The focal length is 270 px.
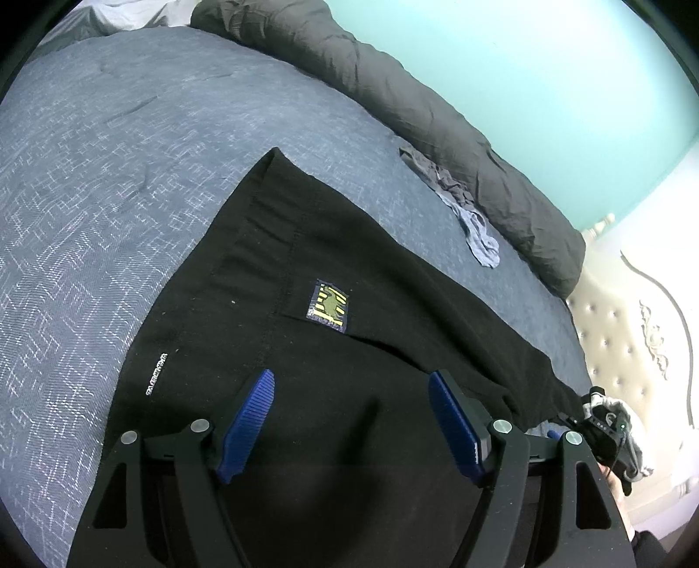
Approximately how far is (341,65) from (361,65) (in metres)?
0.055

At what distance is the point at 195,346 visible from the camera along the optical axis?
0.384ft

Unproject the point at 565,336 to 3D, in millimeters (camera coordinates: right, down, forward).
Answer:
(868, 155, 830)

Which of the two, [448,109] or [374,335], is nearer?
[374,335]

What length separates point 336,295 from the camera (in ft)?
0.613

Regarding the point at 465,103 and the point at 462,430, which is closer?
the point at 462,430

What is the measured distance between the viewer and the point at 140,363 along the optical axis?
9.7 centimetres

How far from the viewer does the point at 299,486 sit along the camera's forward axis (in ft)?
0.358

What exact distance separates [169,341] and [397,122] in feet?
2.451

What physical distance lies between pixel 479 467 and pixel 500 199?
92.7 cm

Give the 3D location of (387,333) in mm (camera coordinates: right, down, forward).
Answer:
(27, 26, 198)

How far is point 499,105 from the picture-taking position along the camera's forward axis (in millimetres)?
733

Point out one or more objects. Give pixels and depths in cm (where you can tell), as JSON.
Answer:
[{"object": "turquoise wall", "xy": [546, 66]}, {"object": "rolled dark grey duvet", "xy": [437, 122], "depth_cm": 63.0}, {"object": "blue patterned bedspread", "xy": [109, 197]}, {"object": "tufted cream headboard", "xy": [621, 332]}, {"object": "crumpled pale garment", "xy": [476, 227], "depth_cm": 63.7}]

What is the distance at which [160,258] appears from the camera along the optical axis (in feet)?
0.446

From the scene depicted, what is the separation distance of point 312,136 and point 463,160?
549 millimetres

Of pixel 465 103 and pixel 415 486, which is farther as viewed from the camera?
pixel 465 103

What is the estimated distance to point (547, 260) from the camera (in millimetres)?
868

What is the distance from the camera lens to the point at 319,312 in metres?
0.171
